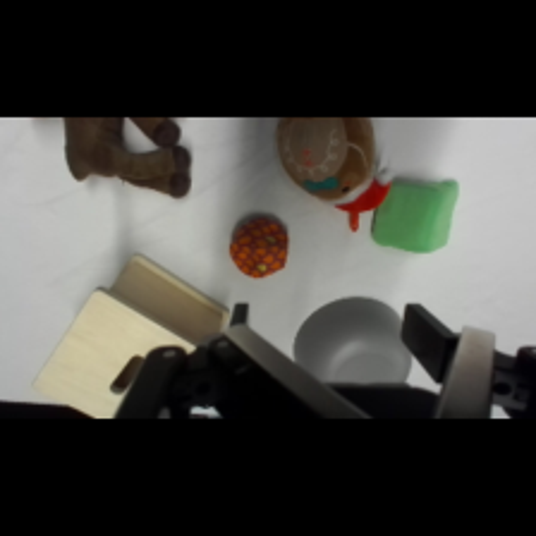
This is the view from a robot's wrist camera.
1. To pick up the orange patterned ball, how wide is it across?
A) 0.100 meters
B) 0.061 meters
B) 0.061 meters
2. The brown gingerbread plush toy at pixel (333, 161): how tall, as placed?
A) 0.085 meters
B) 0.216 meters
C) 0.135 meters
A) 0.085 meters
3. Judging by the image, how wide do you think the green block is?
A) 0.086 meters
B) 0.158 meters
A) 0.086 meters
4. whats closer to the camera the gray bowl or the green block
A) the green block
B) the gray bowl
A) the green block
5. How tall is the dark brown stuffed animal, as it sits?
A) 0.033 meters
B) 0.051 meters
A) 0.033 meters
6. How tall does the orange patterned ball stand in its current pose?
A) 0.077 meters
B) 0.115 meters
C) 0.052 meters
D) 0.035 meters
C) 0.052 meters
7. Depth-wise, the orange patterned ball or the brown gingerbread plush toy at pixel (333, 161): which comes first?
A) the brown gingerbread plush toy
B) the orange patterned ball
A) the brown gingerbread plush toy
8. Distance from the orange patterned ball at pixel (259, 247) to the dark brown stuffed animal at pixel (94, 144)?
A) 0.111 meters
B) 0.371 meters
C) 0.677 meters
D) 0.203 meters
D) 0.203 meters
